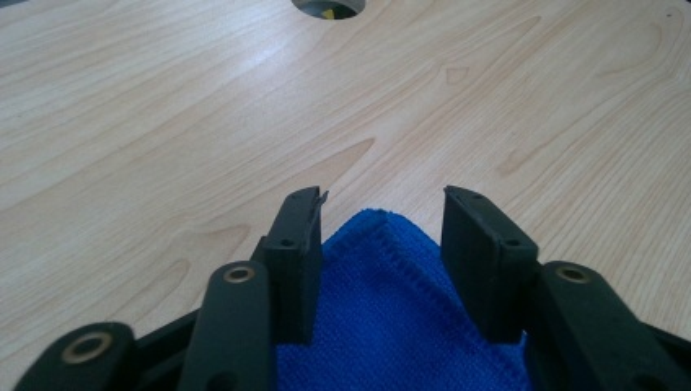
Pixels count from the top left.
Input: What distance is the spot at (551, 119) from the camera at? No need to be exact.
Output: 194mm
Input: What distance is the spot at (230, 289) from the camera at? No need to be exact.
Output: 65mm
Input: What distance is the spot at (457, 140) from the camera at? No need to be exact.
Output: 178mm
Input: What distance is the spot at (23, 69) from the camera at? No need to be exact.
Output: 168mm
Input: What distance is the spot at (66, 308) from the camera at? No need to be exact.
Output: 117mm
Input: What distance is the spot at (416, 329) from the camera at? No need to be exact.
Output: 123mm
